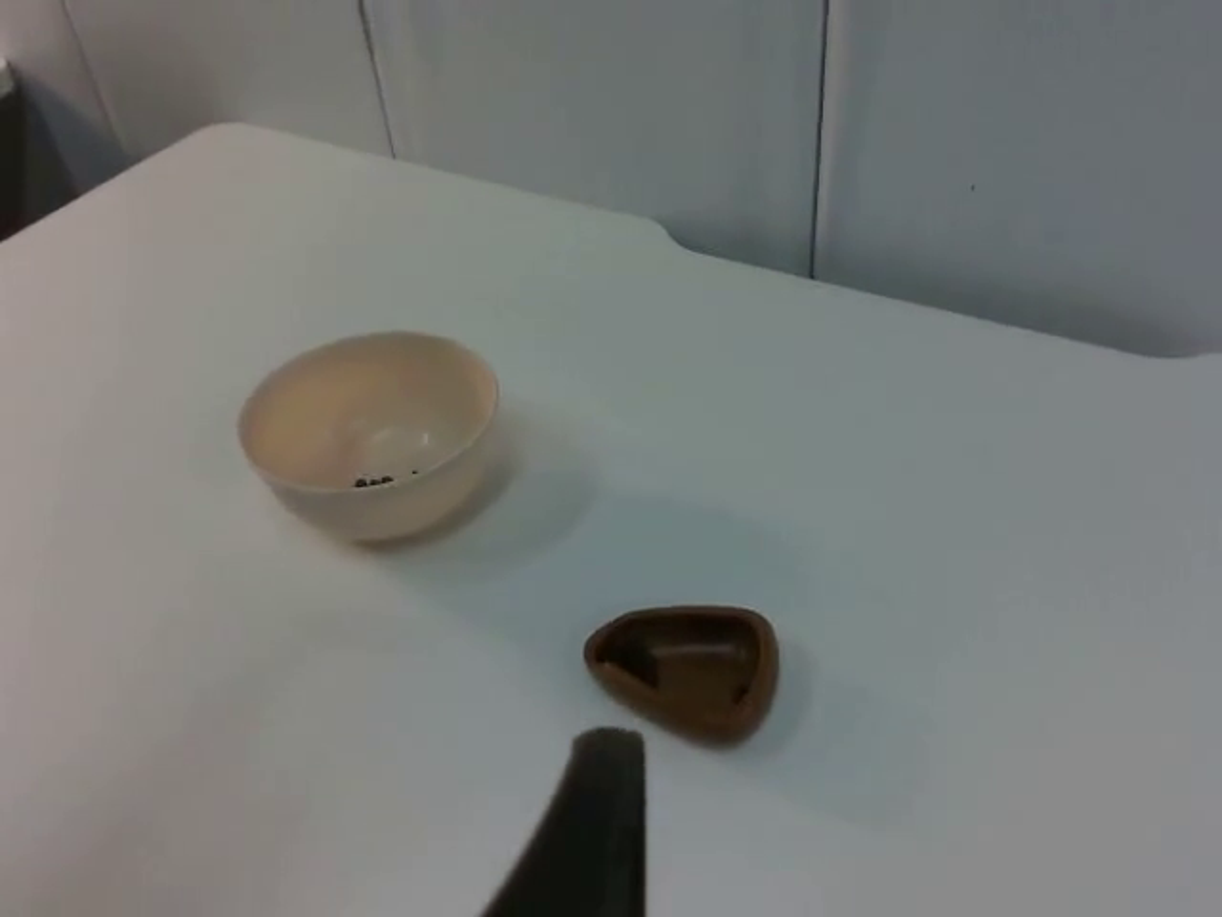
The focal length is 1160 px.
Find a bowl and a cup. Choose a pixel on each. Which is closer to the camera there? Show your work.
Bowl: pixel (369, 432), depth ≈ 72.0 cm
Cup: pixel (684, 667), depth ≈ 57.8 cm
Comparison: 57.8 < 72.0
Closer to the camera: cup
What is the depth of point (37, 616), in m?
0.642
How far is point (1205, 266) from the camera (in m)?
0.721
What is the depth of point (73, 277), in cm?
91.8
